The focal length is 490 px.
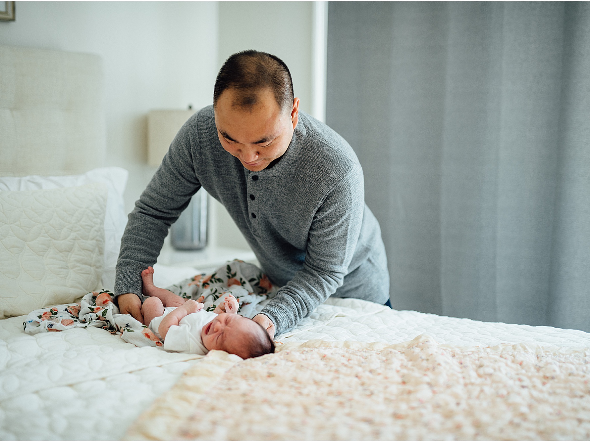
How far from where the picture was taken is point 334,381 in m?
0.90

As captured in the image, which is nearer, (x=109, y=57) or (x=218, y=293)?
(x=218, y=293)

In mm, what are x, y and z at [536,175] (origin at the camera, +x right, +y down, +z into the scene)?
(1051, -197, 2119)

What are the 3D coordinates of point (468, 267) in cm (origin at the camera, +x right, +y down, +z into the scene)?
(83, 23, 234)

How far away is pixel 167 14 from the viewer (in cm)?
235

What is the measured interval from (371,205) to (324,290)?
54.2 inches

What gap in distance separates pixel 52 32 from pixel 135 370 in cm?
160

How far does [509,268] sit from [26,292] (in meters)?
1.93

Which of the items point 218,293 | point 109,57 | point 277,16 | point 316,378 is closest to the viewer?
point 316,378

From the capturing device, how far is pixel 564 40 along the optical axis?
6.61ft

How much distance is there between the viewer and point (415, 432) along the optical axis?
75 centimetres

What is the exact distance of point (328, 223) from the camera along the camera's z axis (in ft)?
4.19

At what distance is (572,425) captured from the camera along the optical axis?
2.54ft

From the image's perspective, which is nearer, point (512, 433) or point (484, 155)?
point (512, 433)

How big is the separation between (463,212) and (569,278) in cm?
53

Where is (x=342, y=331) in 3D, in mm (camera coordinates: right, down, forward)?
(120, 282, 1234)

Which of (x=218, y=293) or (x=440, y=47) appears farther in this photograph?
(x=440, y=47)

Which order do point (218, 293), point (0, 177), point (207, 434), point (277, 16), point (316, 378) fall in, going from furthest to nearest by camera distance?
1. point (277, 16)
2. point (0, 177)
3. point (218, 293)
4. point (316, 378)
5. point (207, 434)

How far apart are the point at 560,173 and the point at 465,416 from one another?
1.59 m

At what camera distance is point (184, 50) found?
244 centimetres

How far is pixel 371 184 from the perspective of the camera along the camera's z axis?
2.61m

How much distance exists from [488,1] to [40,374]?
2.26 metres

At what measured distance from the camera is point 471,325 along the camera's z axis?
133 centimetres
